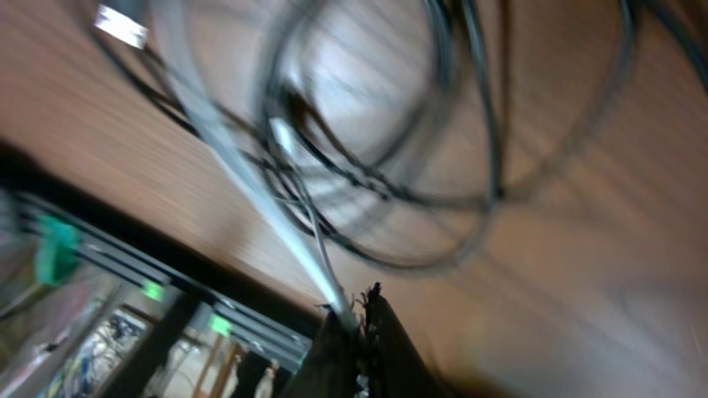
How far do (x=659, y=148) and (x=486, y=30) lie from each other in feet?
0.32

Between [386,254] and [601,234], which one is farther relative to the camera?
[386,254]

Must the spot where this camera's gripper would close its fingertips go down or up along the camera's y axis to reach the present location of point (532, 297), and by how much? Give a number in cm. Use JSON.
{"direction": "down", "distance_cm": 3.0}

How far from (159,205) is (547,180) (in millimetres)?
263

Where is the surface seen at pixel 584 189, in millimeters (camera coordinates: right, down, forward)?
(119, -4, 181)

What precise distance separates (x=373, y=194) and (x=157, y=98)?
142 mm

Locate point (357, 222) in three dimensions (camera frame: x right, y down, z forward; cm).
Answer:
(0.5, 1.6, 23.2)

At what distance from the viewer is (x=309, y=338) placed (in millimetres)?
302

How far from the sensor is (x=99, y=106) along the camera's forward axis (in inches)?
9.08

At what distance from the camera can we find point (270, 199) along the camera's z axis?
239mm

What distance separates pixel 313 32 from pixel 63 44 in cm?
15.7

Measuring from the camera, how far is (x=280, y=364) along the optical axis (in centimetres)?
33.5

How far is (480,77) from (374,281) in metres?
0.16

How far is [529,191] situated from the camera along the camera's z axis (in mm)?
189

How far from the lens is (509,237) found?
0.686ft

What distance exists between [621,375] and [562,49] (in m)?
0.24

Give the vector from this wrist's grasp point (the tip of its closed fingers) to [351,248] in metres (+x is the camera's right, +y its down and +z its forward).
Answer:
(0.001, 0.000, 0.152)

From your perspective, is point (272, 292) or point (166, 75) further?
point (272, 292)

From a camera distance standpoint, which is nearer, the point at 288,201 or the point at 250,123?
the point at 250,123

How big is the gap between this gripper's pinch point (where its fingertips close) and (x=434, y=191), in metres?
0.12

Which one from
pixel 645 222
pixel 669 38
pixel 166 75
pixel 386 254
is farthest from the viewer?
pixel 386 254

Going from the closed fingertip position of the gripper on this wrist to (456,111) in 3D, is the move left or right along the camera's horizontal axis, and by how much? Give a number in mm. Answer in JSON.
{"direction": "right", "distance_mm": 52}

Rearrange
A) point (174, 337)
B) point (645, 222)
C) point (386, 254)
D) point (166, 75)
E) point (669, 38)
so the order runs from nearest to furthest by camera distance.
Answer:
point (669, 38), point (645, 222), point (166, 75), point (386, 254), point (174, 337)

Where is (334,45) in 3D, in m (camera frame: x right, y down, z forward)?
(-0.008, -0.072, 0.171)

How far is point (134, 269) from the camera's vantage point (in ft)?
0.98

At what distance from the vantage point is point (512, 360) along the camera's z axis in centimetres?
27.3

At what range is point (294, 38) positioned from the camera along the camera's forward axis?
6.84 inches
